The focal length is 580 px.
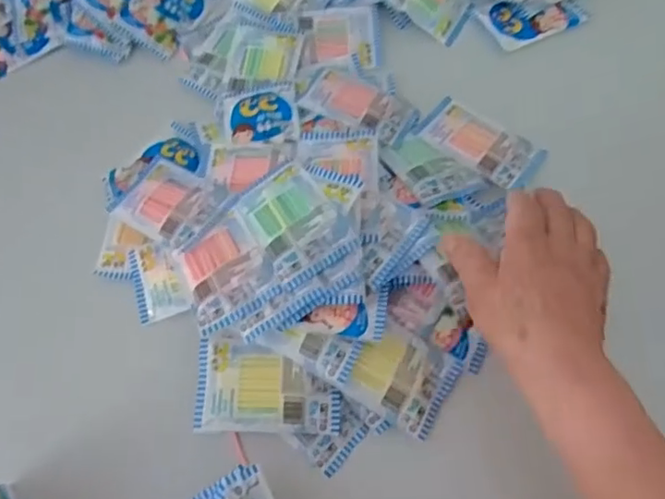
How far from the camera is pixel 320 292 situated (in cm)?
40.2

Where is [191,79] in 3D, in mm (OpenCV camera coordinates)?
(-133, -160, 543)

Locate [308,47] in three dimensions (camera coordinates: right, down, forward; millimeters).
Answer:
(-24, -193, 552)

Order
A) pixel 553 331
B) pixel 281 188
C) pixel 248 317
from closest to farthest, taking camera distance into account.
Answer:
pixel 553 331
pixel 248 317
pixel 281 188

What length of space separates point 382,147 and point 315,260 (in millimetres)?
139

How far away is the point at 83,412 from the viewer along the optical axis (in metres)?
0.576

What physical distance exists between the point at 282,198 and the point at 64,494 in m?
0.374

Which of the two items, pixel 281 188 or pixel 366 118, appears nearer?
pixel 281 188

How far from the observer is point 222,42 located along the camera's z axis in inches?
21.68

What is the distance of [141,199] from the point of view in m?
0.474

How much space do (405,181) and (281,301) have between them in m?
0.148

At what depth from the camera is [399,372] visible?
0.417m

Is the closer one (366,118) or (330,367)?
(330,367)

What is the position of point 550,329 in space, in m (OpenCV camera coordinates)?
(0.125, 0.046, 0.336)

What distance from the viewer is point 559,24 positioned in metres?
0.566

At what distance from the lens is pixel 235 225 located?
0.436 meters

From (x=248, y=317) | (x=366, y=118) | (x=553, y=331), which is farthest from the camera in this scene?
(x=366, y=118)

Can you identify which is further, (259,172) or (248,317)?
(259,172)

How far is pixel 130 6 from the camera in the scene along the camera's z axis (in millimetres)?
564

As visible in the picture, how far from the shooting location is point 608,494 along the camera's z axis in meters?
0.313

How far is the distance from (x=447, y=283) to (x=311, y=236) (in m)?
0.104

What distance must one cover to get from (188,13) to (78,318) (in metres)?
0.328

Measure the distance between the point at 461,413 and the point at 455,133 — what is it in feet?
0.782
